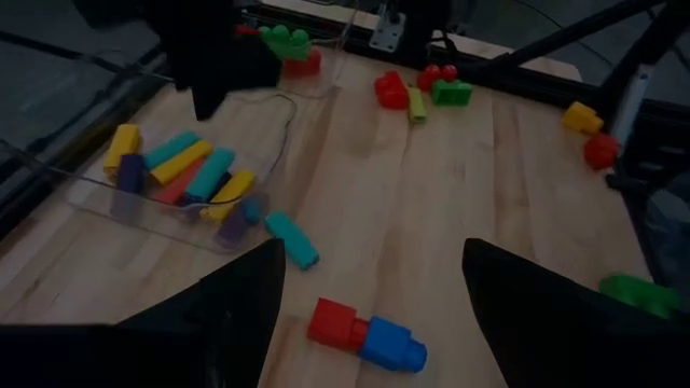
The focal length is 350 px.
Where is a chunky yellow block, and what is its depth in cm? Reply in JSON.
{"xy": [125, 143], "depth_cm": 43.0}
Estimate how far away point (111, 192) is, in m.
0.39
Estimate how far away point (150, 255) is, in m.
0.36
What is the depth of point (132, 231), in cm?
38.0
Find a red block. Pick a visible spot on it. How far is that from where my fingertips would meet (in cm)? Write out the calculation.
Where the fingertips would meet: at (379, 258), depth ≈ 11.0 cm
Red block: at (339, 329), depth ≈ 31.4 cm
Ahead = object depth − fingertip depth = 31.4 − 11.0 = 20.4 cm
Right of the fingertips ≈ -1.8 cm
Down from the fingertips ≈ 10.0 cm
Straight-line distance = √(ahead² + right² + down²) = √(20.4² + (-1.8)² + 10.0²) = 22.8 cm
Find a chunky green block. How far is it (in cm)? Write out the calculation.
Location: (451, 93)
Edge pixels: (432, 92), (471, 92)
Size in the image = 471 − 432 = 39 px
Actual size ≈ 6.6 cm
Distance = focal length × actual size ÷ size in the image = 350 × 6.6 ÷ 39 = 59.2 cm
